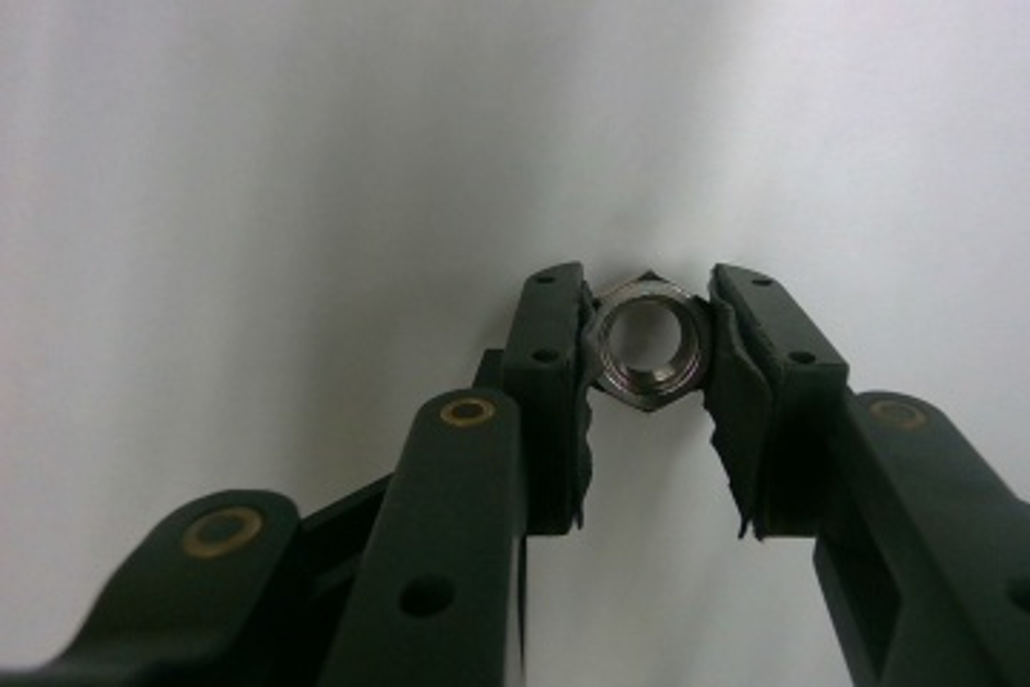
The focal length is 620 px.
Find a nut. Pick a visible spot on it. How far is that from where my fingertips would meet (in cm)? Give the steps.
Where the fingertips would meet: pixel (663, 379), depth: about 11.2 cm
Nut: pixel (645, 390), depth: about 9.7 cm
Ahead = object depth - fingertip depth = 9.7 - 11.2 = -1.5 cm
Right of the fingertips: about -0.4 cm
Down from the fingertips: about 0.1 cm
Total distance = sqrt(ahead^2 + right^2 + down^2) = sqrt((-1.5)^2 + (-0.4)^2 + 0.1^2) = 1.6 cm
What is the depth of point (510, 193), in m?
0.110
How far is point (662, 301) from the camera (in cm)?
9.6
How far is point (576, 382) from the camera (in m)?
0.086
